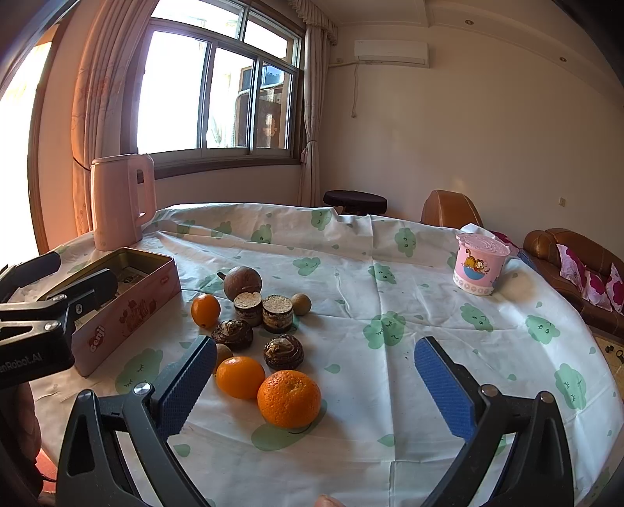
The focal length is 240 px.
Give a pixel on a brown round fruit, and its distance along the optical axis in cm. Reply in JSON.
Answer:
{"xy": [242, 277], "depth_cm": 26.7}

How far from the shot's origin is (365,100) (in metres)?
2.052

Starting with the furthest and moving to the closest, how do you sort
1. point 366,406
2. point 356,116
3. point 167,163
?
point 356,116, point 167,163, point 366,406

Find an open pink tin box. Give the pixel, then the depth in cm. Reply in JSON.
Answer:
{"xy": [124, 308], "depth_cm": 20.1}

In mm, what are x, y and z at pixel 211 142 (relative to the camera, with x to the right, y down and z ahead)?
(-738, -907, 1426)

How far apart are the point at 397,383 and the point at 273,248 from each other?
322mm

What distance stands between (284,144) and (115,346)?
235.0 cm

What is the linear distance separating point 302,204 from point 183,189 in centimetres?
137.2

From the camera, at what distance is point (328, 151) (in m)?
2.424

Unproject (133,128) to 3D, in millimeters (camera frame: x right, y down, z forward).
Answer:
(-948, -734, 821)

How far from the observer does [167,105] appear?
0.996m

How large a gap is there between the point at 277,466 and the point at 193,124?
1750 millimetres

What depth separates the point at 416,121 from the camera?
192.8 centimetres

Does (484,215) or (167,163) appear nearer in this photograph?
(167,163)

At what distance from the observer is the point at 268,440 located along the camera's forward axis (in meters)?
0.137

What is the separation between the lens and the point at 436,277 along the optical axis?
389 mm

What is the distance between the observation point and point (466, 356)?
21.8 cm

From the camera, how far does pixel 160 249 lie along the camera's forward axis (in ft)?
1.370

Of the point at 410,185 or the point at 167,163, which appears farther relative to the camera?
the point at 410,185

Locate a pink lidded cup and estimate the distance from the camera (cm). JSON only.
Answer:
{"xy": [479, 269], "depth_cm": 32.2}
